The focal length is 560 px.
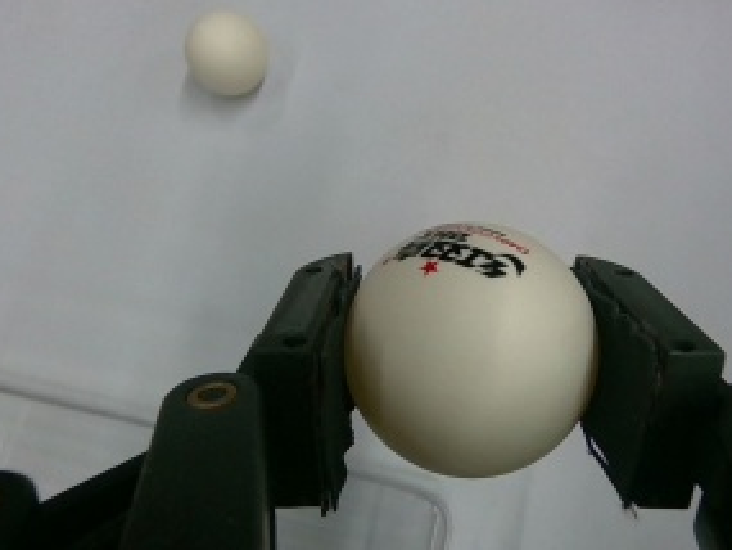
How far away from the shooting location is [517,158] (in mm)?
279

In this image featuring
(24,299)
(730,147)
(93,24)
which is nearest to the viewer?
(730,147)

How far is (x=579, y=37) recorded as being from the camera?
0.290m

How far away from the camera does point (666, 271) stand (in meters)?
0.256

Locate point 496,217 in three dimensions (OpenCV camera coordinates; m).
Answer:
(0.065, -0.029, 0.273)

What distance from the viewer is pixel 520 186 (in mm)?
275

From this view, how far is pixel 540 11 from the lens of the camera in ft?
0.973

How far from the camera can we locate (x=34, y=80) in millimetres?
323

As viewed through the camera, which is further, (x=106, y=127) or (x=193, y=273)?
(x=106, y=127)

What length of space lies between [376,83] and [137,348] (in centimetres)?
18.1

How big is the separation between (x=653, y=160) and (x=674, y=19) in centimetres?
8.4

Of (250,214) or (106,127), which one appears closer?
(250,214)

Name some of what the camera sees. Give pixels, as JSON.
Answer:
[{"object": "red star", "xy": [430, 268]}]

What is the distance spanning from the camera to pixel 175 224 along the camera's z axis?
0.959ft

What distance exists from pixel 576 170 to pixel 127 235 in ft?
0.754

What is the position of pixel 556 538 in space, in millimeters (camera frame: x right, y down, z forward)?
(84, 115, 236)

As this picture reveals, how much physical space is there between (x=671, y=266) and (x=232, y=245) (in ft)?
0.707

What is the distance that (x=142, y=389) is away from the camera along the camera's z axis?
27.4cm
